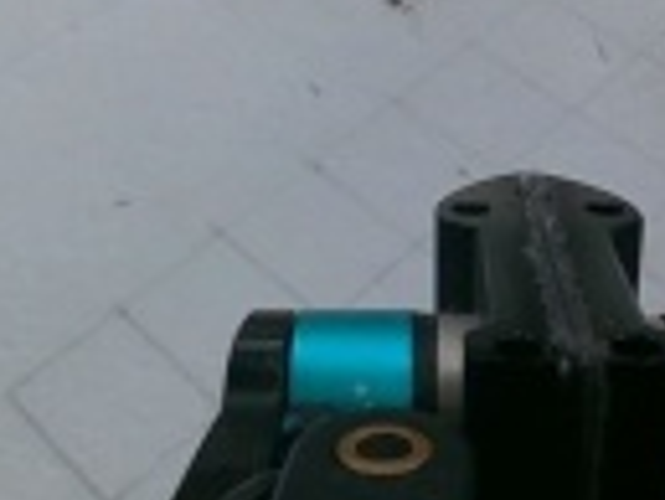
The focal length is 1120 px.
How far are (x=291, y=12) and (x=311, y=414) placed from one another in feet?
0.464

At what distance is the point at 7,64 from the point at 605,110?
0.347 ft

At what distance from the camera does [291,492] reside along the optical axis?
2.61 inches

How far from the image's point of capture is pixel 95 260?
0.575ft

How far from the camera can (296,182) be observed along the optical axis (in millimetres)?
182

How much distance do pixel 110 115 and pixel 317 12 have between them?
4.3 cm

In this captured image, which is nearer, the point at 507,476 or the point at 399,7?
the point at 507,476

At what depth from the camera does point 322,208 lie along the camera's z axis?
17.9cm

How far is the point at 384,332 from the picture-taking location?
8.0 centimetres

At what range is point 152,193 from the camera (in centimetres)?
18.3

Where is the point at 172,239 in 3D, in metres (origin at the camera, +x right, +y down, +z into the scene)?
(-0.024, -0.002, 0.177)

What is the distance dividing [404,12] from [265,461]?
0.144 meters

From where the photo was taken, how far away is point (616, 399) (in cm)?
7.2

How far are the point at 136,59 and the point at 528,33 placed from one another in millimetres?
71

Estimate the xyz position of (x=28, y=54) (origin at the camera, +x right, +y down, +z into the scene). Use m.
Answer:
(-0.054, -0.035, 0.204)

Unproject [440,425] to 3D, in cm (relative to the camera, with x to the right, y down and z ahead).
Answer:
(0.7, 1.1, 7.1)

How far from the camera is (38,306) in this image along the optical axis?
0.170 m

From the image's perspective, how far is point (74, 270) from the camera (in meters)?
0.174

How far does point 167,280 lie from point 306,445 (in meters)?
0.104
